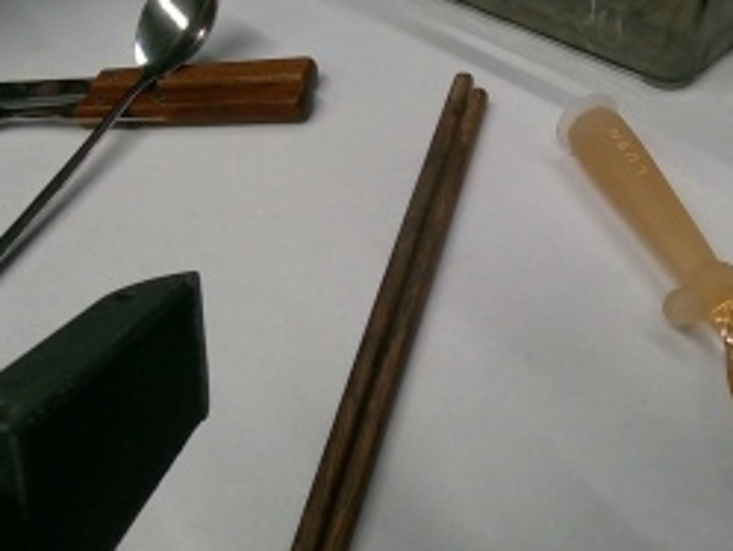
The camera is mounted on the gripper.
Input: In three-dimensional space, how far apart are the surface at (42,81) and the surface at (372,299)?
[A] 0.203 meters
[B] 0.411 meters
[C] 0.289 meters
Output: [A] 0.203 meters
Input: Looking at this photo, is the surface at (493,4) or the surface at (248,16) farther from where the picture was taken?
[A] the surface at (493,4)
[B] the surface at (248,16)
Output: [B] the surface at (248,16)
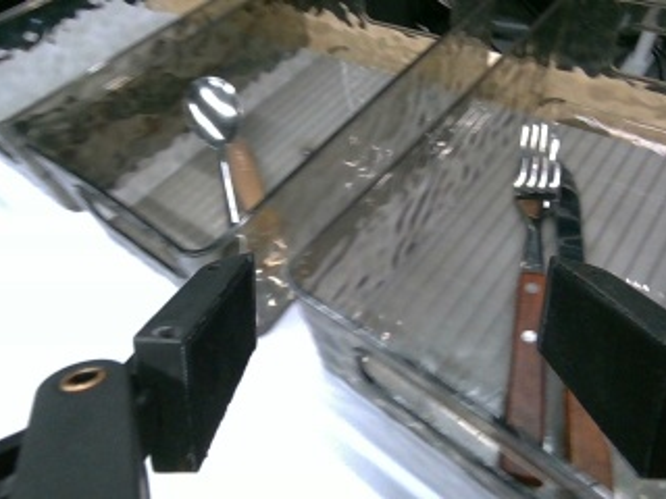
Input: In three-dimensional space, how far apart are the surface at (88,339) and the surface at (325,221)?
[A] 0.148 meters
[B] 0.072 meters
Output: [A] 0.148 meters
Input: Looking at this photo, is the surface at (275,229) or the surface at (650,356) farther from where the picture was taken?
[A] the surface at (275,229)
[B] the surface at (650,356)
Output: [A] the surface at (275,229)
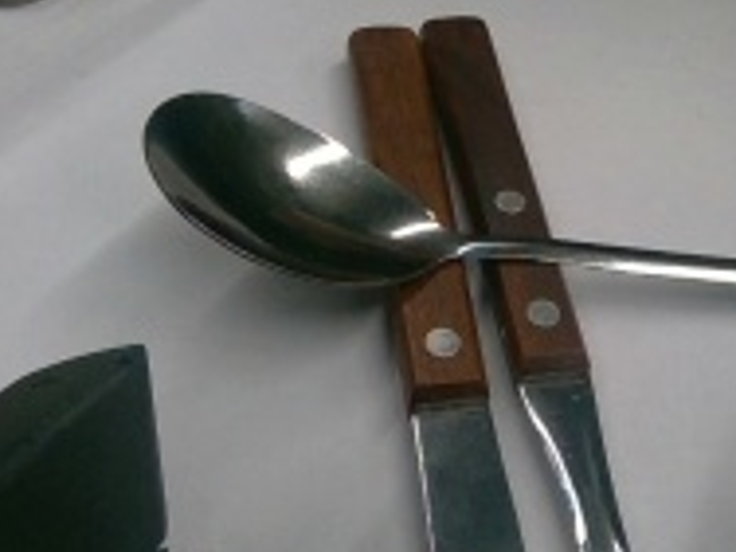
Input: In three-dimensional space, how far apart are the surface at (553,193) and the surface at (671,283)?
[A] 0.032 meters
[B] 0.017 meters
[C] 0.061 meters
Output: [A] 0.032 meters
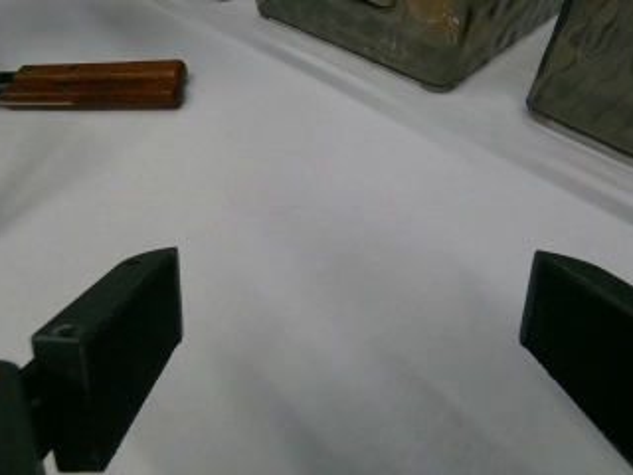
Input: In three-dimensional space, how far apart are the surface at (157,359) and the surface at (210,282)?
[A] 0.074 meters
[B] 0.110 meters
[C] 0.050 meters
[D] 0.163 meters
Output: [A] 0.074 meters
